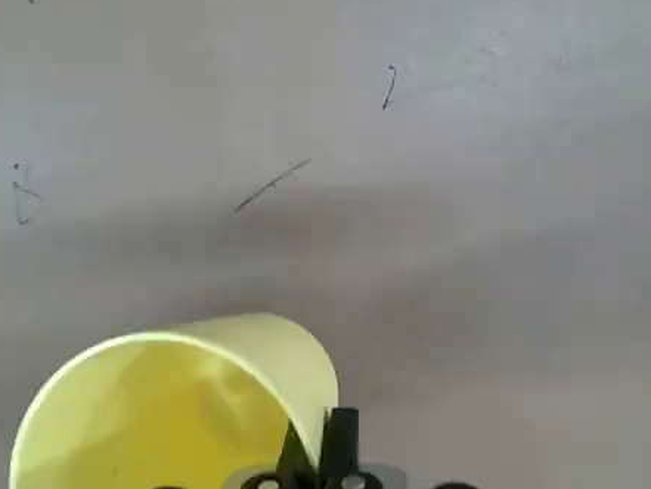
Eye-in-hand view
point (278, 337) depth value	18.9 cm
far object point (400, 448) vs point (152, 460)	point (400, 448)
point (312, 136) depth	27.8 cm
farthest of point (192, 374) and point (539, 21)	point (539, 21)
point (510, 262) depth (from camera)	27.7 cm
point (278, 337) to point (152, 460) dist	5.6 cm
